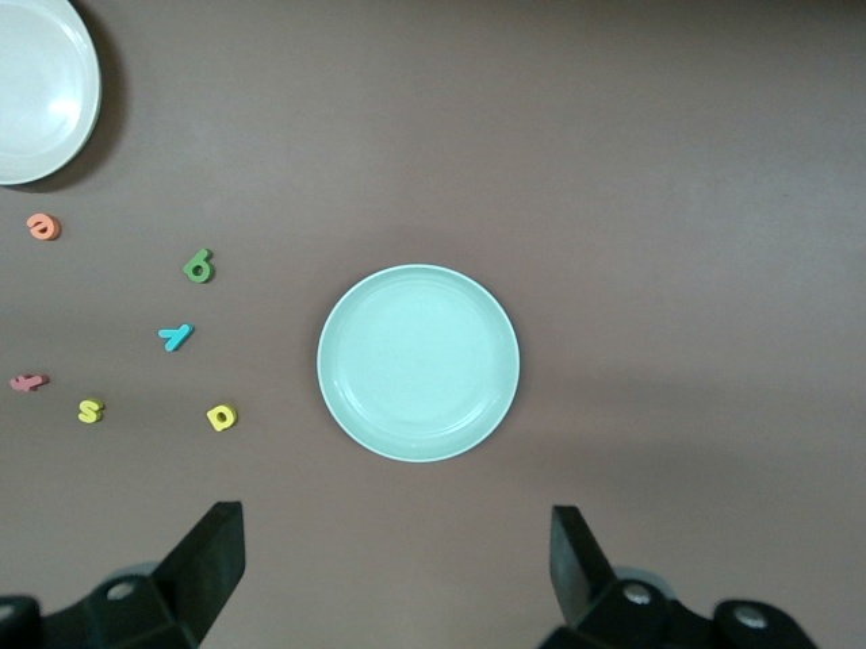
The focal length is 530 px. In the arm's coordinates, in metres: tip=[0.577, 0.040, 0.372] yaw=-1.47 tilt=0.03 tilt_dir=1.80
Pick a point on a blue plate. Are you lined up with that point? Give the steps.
Blue plate: pixel (420, 354)
Spot straight below the gripper: (432, 342)
Gap right in the picture ≈ -0.012 m
Gap up in the picture ≈ -0.014 m
Picture right, in the arm's axes = (cos(yaw), sin(yaw)) = (cos(-1.47), sin(-1.47)) = (0.101, -0.995)
Picture up, in the arm's axes = (-sin(yaw), cos(yaw)) = (0.995, 0.101)
Move = gap right × picture right + gap up × picture up = -0.012 × (0.101, -0.995) + (-0.014) × (0.995, 0.101) = (-0.015, 0.011) m
Goal = tip + move = (0.577, 0.040) + (-0.015, 0.011) = (0.562, 0.051) m
Length of the move = √((-0.015)² + 0.011²) = 0.019 m
Lined up (within 0.02 m)? 0.019 < 0.02, so yes
